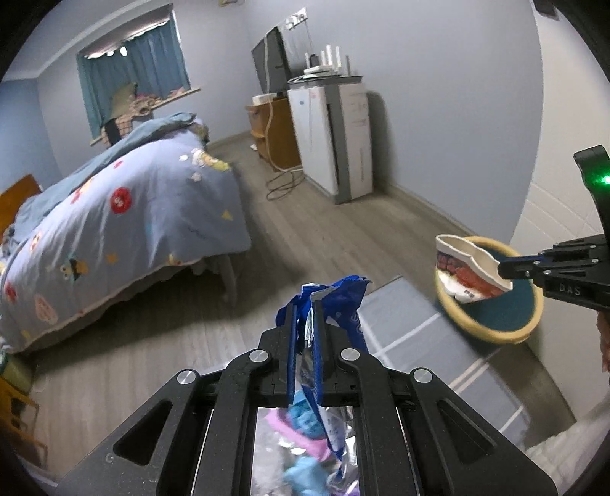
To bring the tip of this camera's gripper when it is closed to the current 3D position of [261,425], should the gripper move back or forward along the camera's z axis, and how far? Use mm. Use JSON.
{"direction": "forward", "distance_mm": 145}

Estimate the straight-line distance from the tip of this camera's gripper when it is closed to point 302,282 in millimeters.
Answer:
660

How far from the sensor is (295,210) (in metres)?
1.134

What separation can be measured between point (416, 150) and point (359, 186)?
0.355 m

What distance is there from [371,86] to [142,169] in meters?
0.983

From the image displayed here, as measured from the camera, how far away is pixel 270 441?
0.255 m

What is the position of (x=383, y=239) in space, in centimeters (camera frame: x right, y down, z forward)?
(30.3, -4.8, 87.6)

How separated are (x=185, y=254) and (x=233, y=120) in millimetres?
2778

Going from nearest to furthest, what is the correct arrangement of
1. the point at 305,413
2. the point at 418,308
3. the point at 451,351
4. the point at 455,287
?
1. the point at 455,287
2. the point at 305,413
3. the point at 451,351
4. the point at 418,308

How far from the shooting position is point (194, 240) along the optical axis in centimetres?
59.3

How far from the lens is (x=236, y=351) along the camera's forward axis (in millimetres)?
620

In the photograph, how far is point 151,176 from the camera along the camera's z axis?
52.5 cm

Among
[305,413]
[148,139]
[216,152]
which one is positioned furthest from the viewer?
[216,152]

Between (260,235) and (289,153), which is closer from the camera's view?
(260,235)

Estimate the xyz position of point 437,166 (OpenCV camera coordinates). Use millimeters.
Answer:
(503, -327, 751)

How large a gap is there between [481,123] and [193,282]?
1178 millimetres

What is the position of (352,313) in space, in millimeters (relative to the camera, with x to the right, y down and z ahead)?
(34, 44, 163)

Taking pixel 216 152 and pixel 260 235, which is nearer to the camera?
pixel 260 235

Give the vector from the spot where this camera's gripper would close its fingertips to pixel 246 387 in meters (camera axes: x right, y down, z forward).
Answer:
(-0.017, 0.005, -0.071)

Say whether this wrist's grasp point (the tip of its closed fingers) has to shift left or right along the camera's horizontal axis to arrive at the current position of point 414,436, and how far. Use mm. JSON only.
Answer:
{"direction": "right", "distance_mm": 32}

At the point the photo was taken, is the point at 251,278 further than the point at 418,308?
Yes

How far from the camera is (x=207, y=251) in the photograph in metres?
0.628

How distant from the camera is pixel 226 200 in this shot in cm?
62.0

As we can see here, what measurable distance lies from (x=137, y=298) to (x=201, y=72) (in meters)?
2.805

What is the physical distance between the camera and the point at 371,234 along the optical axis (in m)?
0.914

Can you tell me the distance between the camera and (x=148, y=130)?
0.582 metres

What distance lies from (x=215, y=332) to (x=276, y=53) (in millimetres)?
1493
